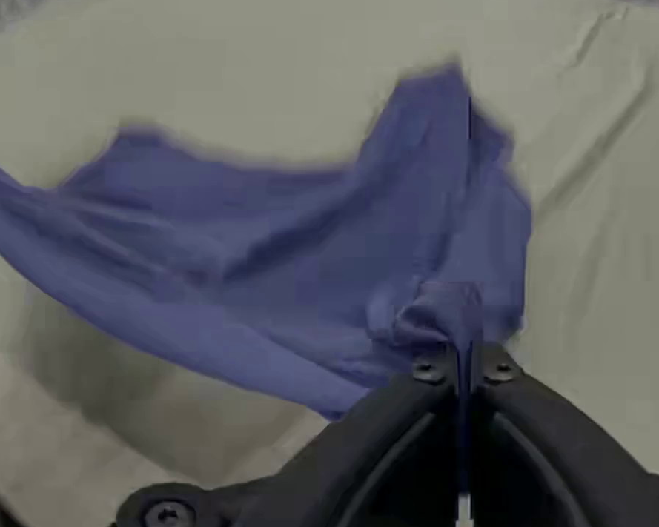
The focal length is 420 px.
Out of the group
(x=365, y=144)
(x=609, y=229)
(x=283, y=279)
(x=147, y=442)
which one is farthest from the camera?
(x=365, y=144)

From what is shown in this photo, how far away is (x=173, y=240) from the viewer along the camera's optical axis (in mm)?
298

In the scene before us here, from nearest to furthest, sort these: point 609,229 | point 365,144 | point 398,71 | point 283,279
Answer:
point 283,279, point 609,229, point 365,144, point 398,71

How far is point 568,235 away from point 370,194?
207 millimetres

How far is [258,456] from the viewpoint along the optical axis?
299mm

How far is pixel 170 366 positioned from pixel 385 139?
0.315 m

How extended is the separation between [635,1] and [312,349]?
120.6 centimetres

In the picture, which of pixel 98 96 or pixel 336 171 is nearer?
pixel 336 171

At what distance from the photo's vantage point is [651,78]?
528 mm

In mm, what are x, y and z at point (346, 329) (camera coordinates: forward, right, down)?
(225, 8, 35)

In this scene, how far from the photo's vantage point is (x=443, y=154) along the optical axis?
0.425 m

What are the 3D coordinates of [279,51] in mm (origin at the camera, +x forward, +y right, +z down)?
(635, -97, -335)

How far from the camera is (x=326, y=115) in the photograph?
20.46 inches

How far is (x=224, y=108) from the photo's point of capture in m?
0.550

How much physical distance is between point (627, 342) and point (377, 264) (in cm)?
23.2

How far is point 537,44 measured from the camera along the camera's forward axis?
608 mm

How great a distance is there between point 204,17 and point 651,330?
899 mm

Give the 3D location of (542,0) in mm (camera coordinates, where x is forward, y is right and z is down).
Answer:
(740, 468, -601)

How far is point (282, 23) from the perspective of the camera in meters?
0.700

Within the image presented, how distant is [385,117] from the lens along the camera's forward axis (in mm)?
480

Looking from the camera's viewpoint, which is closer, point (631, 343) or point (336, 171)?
point (631, 343)

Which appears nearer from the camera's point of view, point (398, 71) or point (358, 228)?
point (358, 228)

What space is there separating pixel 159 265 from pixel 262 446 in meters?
0.145
